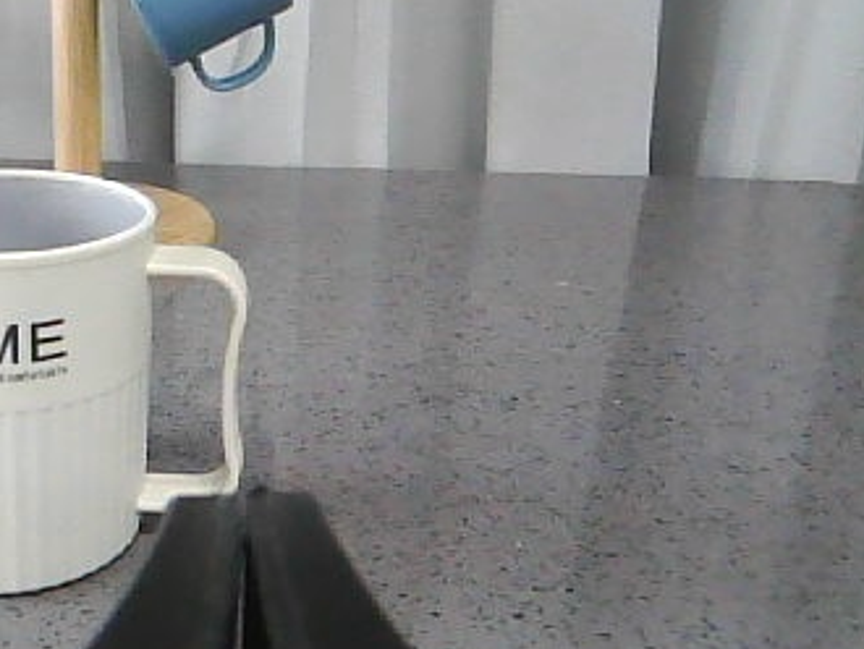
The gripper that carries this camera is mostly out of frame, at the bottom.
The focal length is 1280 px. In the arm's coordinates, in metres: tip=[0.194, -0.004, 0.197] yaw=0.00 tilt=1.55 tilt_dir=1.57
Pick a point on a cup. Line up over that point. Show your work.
Cup: pixel (3, 380)
Where the gripper would land: below the picture
Error right in the picture ≈ -0.060 m
Error up in the picture ≈ 0.174 m
Picture right, in the arm's axes = (cos(yaw), sin(yaw)) = (cos(0.00), sin(0.00)) = (1.000, 0.000)
Picture up, in the arm's axes = (-sin(yaw), cos(yaw)) = (0.000, 1.000)
Move = error right × picture right + error up × picture up = -0.060 × (1.000, 0.000) + 0.174 × (0.000, 1.000) = (-0.060, 0.174) m
Goal = tip + move = (0.194, -0.004) + (-0.060, 0.174) = (0.134, 0.170) m
Length of the move = √((-0.060)² + 0.174²) = 0.184 m
Lined up to begin with (within 0.02 m)? 0.184 ≥ 0.02, so no
